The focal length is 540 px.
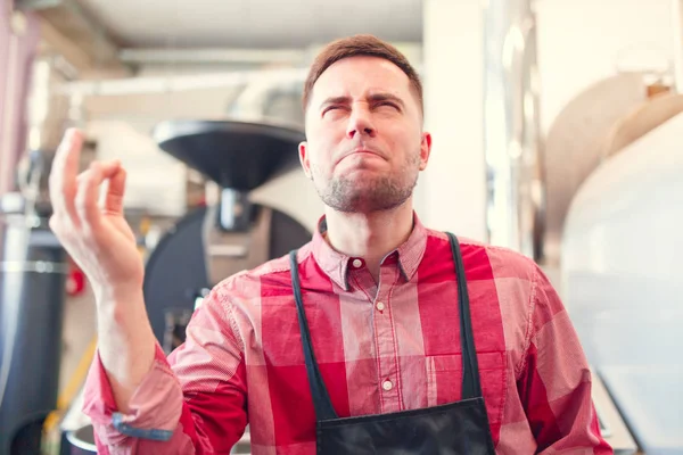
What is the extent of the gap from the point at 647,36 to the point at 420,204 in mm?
1063

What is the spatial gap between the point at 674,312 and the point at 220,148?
94 centimetres

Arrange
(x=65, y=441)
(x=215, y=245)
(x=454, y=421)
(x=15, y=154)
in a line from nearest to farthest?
(x=454, y=421) < (x=65, y=441) < (x=215, y=245) < (x=15, y=154)

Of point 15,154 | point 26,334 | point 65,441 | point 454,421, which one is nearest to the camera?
point 454,421

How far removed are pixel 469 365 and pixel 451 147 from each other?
4.35ft

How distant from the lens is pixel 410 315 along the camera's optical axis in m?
0.86

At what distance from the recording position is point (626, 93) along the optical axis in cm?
169

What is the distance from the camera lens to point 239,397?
0.82 meters

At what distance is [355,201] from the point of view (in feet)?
2.84

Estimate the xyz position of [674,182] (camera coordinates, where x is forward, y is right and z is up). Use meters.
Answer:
(0.78, 0.48, 0.07)

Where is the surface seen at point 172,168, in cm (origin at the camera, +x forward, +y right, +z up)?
(234, -73, 25)

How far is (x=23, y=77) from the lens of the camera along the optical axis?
7.80 ft

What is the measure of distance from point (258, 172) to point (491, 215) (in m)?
0.66

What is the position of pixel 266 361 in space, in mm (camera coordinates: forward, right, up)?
(836, -116, -208)

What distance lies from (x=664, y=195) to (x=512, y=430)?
16.7 inches

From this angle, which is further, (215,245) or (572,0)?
(572,0)

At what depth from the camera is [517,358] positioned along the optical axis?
0.84 metres

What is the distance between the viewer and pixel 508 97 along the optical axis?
1.51m

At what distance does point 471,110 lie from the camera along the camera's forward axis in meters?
2.04

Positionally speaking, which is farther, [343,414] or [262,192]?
[262,192]

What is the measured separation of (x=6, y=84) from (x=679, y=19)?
2469 mm

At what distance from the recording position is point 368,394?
0.82 metres

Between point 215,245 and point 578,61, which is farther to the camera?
point 578,61
